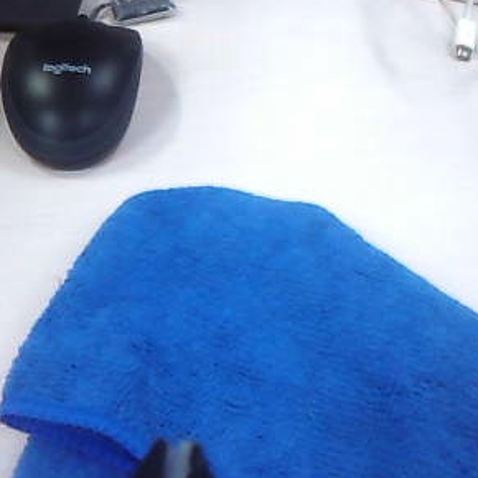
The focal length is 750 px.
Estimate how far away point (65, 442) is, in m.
0.211
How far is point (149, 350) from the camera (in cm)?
22.8
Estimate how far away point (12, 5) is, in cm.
41.6
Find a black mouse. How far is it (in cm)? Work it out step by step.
Location: (68, 71)
Endpoints: (2, 83), (134, 102)
Apparent size = sqrt((134 - 2)^2 + (102 - 83)^2) = 133 px
Real size ≈ 5.7 cm
Depth = focal length * real size / apparent size = 750 * 5.7 / 133 = 32.1 cm
